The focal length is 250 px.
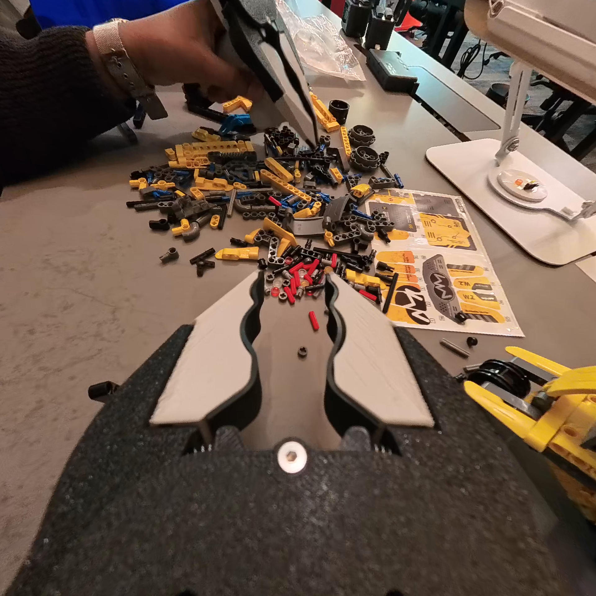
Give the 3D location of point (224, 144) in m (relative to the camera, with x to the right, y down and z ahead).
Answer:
(-0.089, -0.185, 0.303)

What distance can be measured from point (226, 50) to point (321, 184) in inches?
5.96

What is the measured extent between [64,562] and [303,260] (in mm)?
212

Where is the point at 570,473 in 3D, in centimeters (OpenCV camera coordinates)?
(15.6, 10.1, 14.4)

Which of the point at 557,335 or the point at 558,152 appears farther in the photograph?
the point at 558,152

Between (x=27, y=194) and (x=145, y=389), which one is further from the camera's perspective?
(x=27, y=194)

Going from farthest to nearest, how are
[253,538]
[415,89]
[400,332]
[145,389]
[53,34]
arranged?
[415,89]
[53,34]
[400,332]
[145,389]
[253,538]

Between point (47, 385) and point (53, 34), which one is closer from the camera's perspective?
point (47, 385)

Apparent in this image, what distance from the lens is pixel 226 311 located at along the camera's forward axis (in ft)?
0.331

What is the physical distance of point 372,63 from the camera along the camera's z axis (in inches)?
19.36

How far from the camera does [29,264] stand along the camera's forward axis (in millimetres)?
202

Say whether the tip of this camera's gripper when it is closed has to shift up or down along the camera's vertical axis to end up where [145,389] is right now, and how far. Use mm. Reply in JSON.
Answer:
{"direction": "down", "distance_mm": 40}

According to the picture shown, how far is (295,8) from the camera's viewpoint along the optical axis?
2.446 ft

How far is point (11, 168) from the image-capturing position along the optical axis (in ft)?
0.771

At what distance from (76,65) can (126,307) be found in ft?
0.726

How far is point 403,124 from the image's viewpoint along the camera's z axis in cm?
39.9

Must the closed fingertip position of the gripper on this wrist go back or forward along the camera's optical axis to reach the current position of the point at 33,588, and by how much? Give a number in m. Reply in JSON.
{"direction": "back", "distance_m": 0.113}

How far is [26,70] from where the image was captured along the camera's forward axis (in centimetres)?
21.1

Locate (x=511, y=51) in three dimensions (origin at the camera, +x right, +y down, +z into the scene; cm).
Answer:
(20.4, -23.6, 23.9)

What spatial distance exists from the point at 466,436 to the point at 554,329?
0.848 ft

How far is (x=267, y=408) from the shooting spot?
0.554ft

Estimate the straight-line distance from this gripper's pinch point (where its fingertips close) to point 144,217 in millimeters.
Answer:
184

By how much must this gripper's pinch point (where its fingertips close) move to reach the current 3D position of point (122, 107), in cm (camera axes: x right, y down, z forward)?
(-17.8, -17.9, 10.1)

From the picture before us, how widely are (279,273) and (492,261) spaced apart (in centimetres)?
22.7

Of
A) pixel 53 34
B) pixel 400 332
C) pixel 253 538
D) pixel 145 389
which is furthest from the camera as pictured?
pixel 53 34

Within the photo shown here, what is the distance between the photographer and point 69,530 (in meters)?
0.045

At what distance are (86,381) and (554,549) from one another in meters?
0.305
